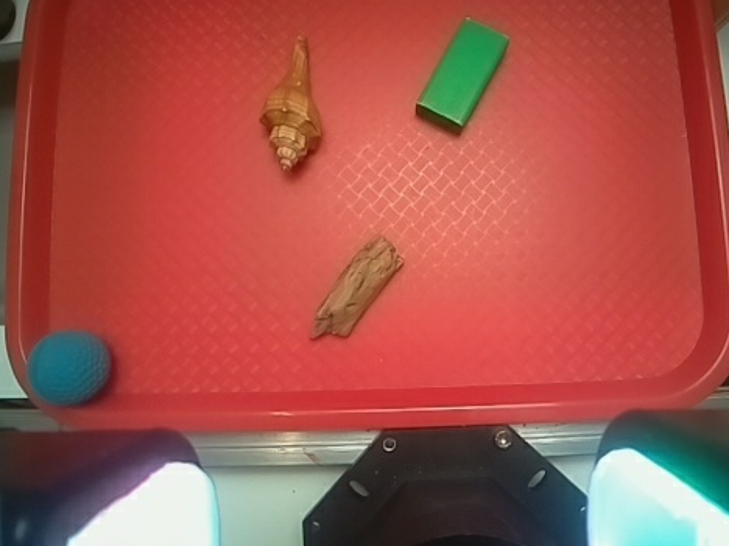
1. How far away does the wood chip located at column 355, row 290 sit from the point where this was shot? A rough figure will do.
28 centimeters.
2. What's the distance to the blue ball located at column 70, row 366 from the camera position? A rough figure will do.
28 centimeters.
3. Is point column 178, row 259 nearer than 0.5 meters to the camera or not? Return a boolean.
True
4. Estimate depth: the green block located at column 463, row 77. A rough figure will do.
29 centimeters.
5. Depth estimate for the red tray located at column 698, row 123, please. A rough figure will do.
28 centimeters.
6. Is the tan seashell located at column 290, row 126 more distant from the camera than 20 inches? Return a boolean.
False
